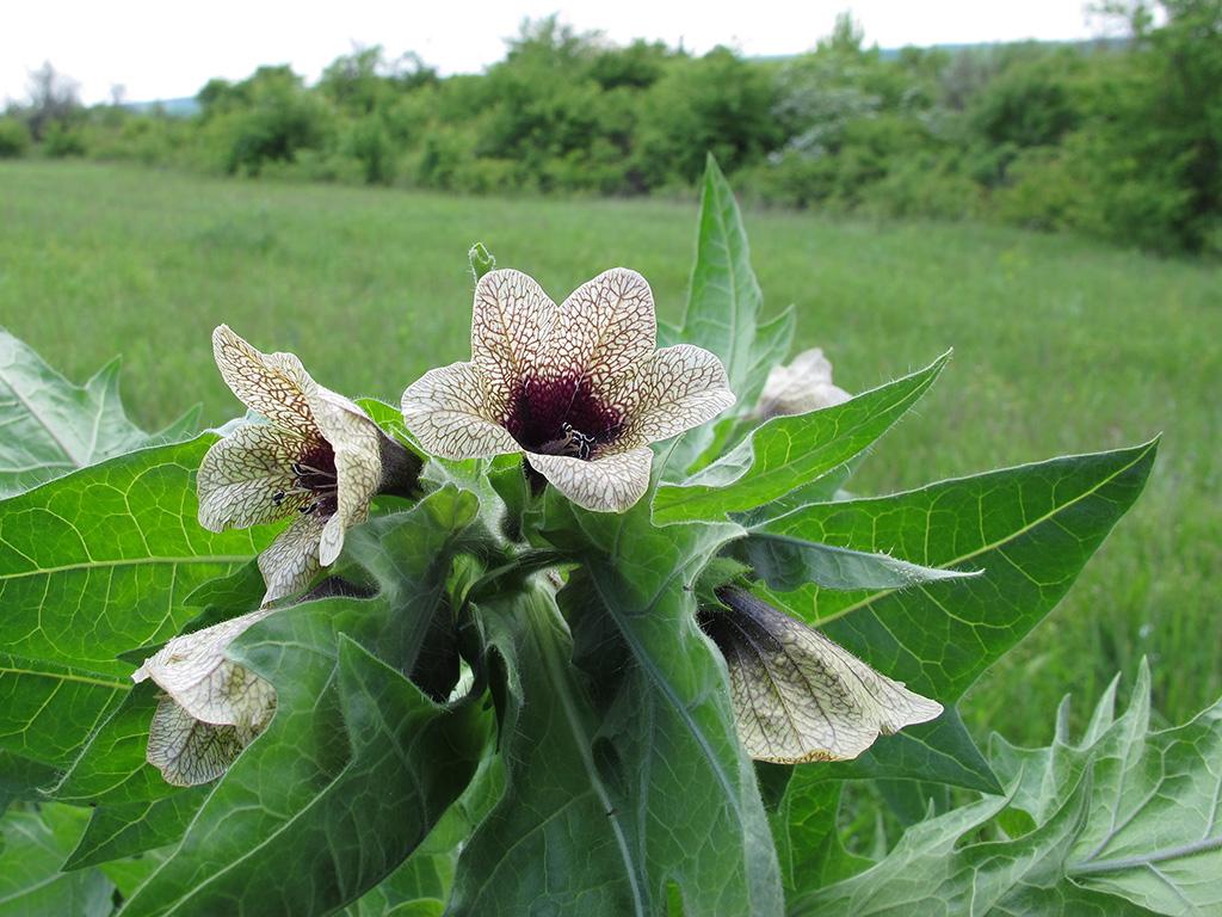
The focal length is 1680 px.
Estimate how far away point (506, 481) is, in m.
0.16
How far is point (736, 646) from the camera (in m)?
0.16
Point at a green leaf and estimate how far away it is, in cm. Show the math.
Location: (963, 611)
Opposite edges: (831, 769), (1154, 443)
Span in pixels = √((1154 − 831)² + (769 − 443)²) = 459 px
Actual span ≈ 4.7 cm
Distance from the camera = focal length × actual span ÷ span in pixels = 1680 × 4.7 ÷ 459 = 17.2 cm
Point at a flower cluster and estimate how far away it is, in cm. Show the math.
Location: (566, 445)
Opposite edges: (199, 488), (938, 708)
Span in pixels = √((938 − 199)² + (708 − 488)²) = 771 px
Actual span ≈ 7.2 cm
Distance from the camera = focal length × actual span ÷ span in pixels = 1680 × 7.2 ÷ 771 = 15.7 cm
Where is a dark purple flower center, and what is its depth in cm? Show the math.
Location: (561, 417)
Opposite edges: (510, 408), (621, 428)
Span in pixels = √((621 − 510)² + (428 − 408)²) = 113 px
Actual span ≈ 1.1 cm
Distance from the camera = focal length × actual span ÷ span in pixels = 1680 × 1.1 ÷ 113 = 16.4 cm
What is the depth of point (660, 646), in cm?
14.7
